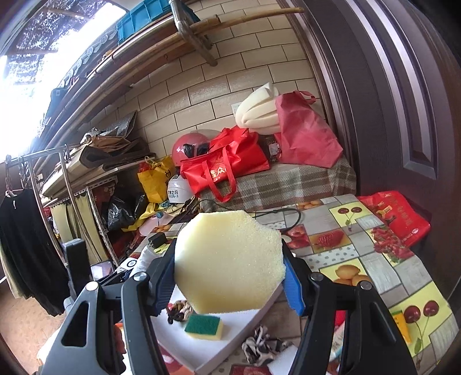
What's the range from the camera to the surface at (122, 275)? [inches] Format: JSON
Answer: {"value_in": 9.0}
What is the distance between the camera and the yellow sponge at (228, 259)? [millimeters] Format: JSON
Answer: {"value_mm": 91}
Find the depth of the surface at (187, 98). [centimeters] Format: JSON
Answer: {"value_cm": 100.4}
